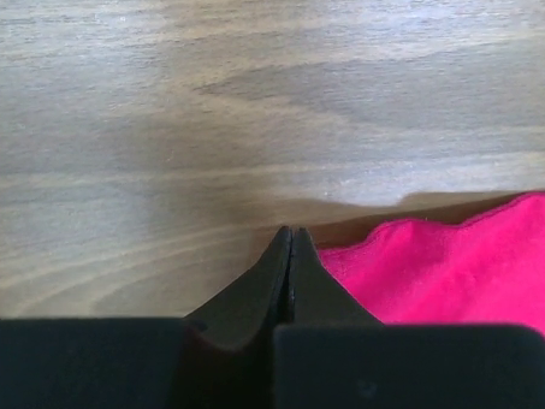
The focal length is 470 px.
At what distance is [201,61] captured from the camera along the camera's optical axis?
0.152 metres

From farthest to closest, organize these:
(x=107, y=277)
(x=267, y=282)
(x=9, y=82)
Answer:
1. (x=107, y=277)
2. (x=9, y=82)
3. (x=267, y=282)

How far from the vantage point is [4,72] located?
0.146 m

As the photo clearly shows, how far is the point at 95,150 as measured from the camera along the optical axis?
0.158 metres

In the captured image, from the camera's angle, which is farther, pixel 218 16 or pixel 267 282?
pixel 218 16

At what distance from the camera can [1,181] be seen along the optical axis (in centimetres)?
15.8

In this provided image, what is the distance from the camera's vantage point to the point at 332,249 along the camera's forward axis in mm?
183

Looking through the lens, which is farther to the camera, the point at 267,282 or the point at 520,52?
the point at 520,52

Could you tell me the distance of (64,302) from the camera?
0.178 metres

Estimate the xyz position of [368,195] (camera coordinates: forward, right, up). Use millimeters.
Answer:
(178, 37, 4)

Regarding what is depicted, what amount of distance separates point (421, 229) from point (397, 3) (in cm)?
8.6

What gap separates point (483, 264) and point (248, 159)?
109mm

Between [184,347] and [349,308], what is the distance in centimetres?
5.1

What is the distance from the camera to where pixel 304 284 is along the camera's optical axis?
0.097m

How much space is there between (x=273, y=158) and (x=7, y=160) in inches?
3.36

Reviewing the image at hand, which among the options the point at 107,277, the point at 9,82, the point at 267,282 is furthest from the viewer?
the point at 107,277

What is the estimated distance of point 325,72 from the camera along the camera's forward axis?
0.158m

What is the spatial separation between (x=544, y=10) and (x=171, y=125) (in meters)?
0.140

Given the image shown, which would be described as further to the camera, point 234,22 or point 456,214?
point 456,214

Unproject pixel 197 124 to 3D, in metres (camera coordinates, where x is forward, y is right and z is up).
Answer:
(0.159, -0.025, 0.027)

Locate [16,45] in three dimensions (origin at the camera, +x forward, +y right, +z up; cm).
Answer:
(14.3, -7.6, 4.7)

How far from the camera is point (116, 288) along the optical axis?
0.585 feet
